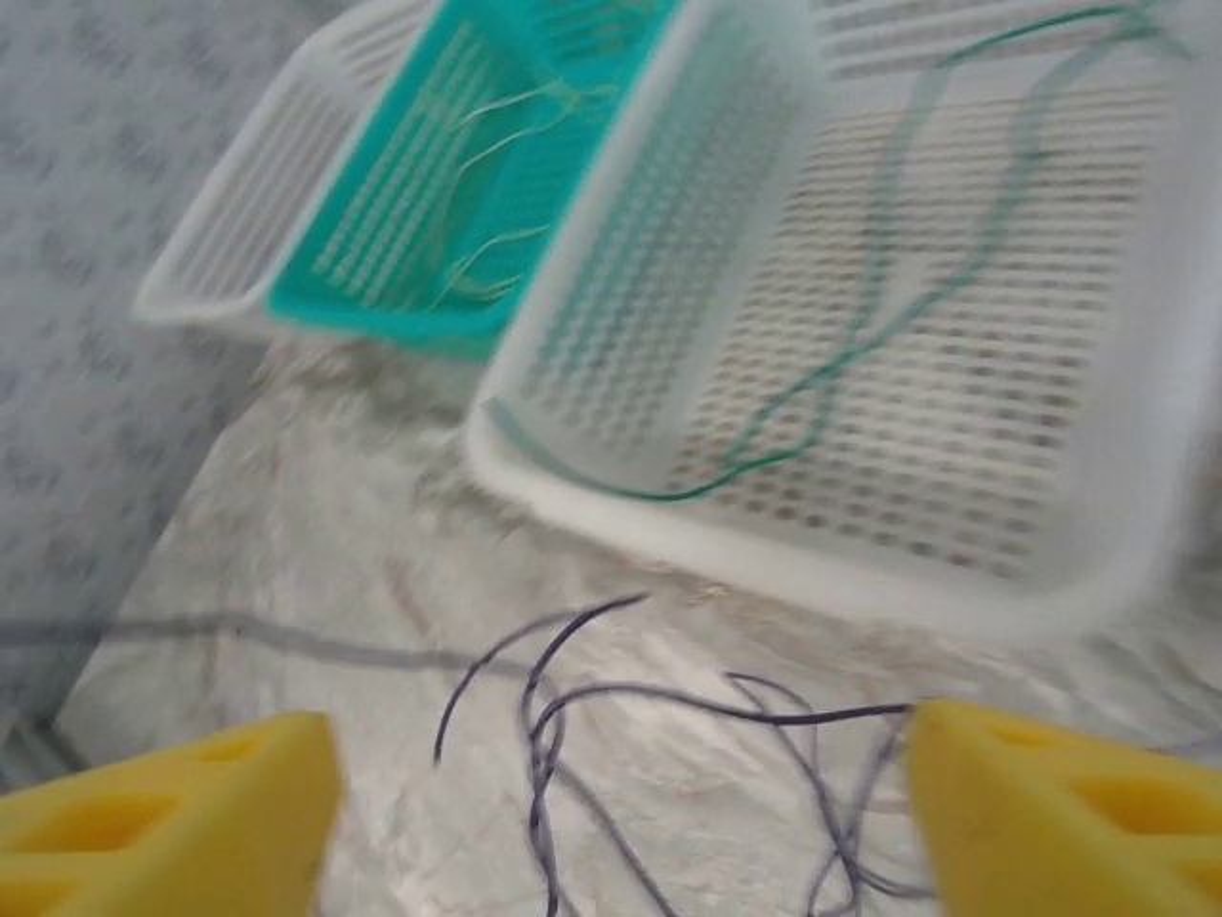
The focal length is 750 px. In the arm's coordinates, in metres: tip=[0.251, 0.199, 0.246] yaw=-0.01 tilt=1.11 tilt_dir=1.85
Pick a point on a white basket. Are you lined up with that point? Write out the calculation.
White basket: at (990, 491)
Spot straight below the gripper: (957, 872)
Error right in the image ≈ 0.050 m
Error up in the image ≈ 0.133 m
Image right, in the arm's axes = (cos(yaw), sin(yaw)) = (cos(-0.01), sin(-0.01)) = (1.000, -0.010)
Image up, in the arm's axes = (-sin(yaw), cos(yaw)) = (0.010, 1.000)
Move = error right · image right + error up · image up = 0.050 · (1.000, -0.010) + 0.133 · (0.010, 1.000) = (0.051, 0.133) m
Target = tip + move = (0.251, 0.199) + (0.051, 0.133) = (0.302, 0.332) m
Length of the move = √(0.051² + 0.133²) = 0.142 m
Lined up (within 0.02 m)? 0.142 ≥ 0.02, so no
